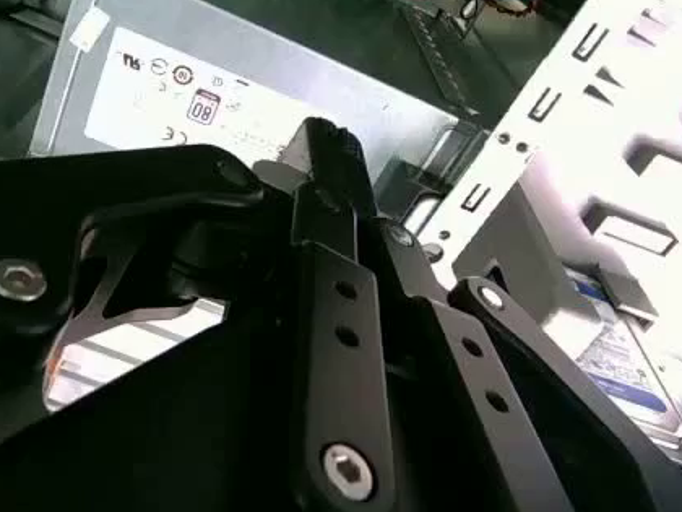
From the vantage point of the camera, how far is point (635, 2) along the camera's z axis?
0.184 m

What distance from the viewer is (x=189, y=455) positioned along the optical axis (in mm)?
68

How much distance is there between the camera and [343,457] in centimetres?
6.6

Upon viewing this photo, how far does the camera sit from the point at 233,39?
198mm

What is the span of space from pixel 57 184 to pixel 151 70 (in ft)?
0.416

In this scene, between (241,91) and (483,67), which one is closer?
(241,91)

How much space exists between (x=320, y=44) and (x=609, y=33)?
8.8 centimetres

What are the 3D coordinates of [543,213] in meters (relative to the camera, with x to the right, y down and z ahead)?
(0.129, -0.028, 0.427)

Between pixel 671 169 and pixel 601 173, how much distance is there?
0.125 feet

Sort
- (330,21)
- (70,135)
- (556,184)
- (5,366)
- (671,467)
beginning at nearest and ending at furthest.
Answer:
(5,366), (671,467), (70,135), (330,21), (556,184)

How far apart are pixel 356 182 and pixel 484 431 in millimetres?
73

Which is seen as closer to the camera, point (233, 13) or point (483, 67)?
point (233, 13)

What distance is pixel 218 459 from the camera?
0.069 m

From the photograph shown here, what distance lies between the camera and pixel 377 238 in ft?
0.409

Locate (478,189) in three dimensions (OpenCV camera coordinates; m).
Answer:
(0.045, -0.023, 0.219)

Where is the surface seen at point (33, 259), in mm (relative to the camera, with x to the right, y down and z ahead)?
(-37, 0, 74)

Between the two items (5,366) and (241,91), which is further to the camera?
(241,91)

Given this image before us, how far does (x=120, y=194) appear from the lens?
0.093 m

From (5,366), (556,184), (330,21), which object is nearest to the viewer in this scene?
(5,366)

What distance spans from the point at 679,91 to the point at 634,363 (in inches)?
6.22

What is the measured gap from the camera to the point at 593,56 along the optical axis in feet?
0.633

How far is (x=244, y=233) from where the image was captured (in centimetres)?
11.1

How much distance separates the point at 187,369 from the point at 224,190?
3.8 cm
